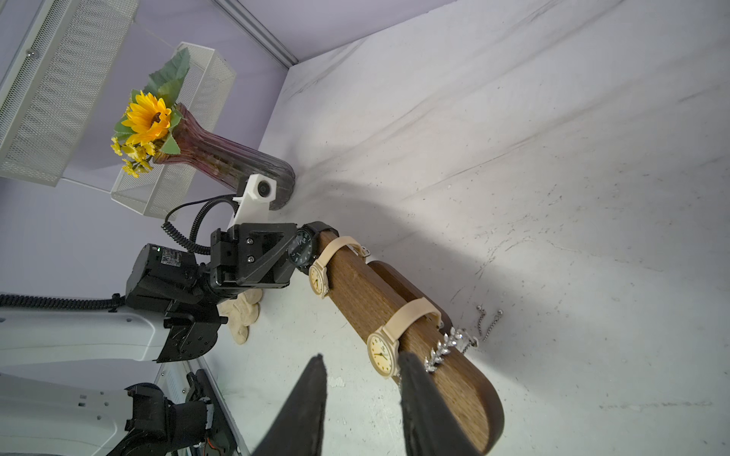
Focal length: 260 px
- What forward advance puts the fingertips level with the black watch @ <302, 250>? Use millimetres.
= 183
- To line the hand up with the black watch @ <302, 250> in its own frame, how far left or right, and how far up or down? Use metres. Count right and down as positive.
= (-0.067, 0.069)
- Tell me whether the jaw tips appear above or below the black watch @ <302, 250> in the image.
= below
